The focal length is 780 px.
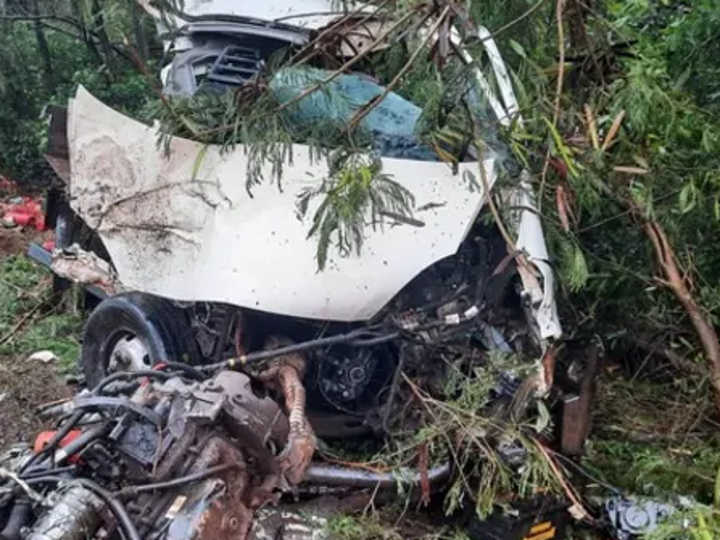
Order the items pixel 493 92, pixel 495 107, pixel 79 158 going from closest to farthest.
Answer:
pixel 493 92, pixel 495 107, pixel 79 158

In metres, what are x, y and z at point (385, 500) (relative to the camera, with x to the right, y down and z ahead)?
(0.11, 1.05, 3.53)

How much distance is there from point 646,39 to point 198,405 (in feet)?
8.87

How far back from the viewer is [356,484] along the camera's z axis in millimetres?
3430

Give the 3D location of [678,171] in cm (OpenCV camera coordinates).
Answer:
(143, -44, 364)

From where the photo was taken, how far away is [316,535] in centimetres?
325

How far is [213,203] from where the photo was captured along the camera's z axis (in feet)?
12.3

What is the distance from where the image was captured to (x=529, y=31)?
9.54ft

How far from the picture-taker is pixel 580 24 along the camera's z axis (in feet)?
9.74

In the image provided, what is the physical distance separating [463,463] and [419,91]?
1538 millimetres

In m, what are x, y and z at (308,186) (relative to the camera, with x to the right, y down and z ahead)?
(-0.24, -0.38, 3.49)

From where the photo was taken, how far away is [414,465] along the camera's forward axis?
347 cm

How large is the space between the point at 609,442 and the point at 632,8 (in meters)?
2.16

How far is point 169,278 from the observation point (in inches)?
148

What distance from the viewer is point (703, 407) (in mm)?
3979

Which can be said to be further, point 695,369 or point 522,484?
point 695,369

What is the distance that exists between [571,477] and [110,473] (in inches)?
80.8

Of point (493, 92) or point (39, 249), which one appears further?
point (39, 249)

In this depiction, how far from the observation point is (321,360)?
12.1 feet

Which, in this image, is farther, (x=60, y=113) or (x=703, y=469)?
(x=60, y=113)

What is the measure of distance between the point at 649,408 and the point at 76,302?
386 cm

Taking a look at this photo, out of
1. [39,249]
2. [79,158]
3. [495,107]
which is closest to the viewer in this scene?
[495,107]

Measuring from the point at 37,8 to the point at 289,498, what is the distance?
6.13m
